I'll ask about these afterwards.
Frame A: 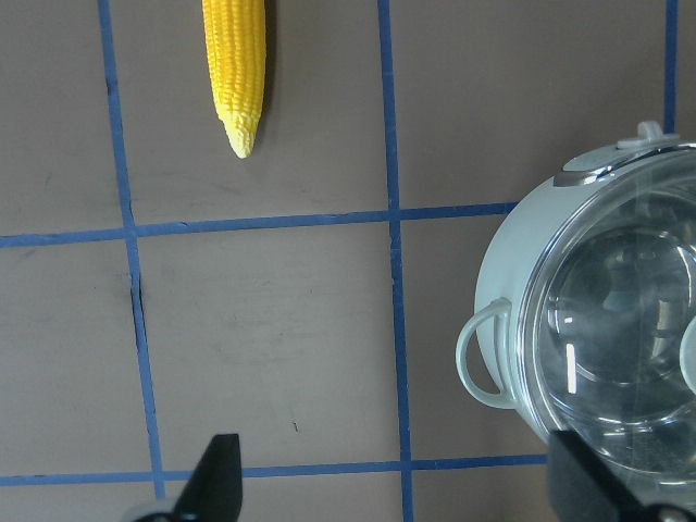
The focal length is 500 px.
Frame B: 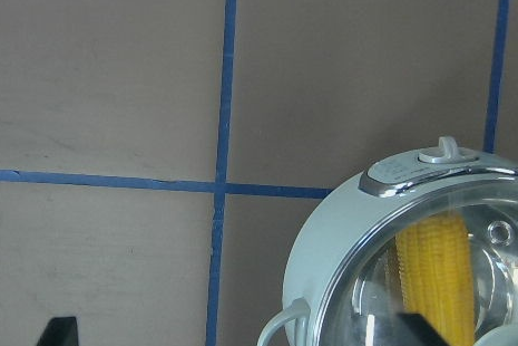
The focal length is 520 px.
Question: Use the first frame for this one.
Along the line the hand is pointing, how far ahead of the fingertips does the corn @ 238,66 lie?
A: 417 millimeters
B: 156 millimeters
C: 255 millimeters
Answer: C

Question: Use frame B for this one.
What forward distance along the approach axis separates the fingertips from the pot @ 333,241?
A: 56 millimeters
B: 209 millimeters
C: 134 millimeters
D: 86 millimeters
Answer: B

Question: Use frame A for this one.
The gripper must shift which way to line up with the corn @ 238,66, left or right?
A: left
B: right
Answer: A

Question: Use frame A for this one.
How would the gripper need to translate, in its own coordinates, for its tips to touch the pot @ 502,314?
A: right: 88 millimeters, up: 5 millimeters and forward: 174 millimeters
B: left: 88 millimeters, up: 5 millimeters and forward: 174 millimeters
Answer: A

